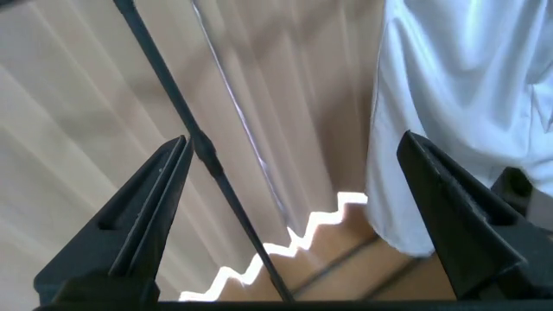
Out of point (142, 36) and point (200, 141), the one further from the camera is point (200, 141).
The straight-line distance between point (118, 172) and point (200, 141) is 353 millimeters.
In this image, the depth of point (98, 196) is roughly 711 millimeters.
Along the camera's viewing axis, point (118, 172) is 704 millimeters out.
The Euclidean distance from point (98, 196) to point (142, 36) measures 509 millimeters.
